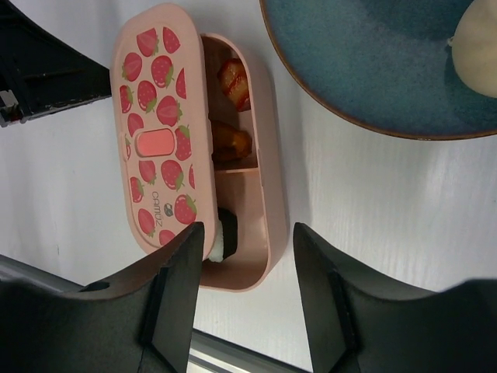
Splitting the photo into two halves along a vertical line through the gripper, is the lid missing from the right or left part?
Right
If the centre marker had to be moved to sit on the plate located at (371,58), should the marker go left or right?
Right
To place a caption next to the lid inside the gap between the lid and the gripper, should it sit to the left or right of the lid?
Right
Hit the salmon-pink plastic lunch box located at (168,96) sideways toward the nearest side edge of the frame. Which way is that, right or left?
Left
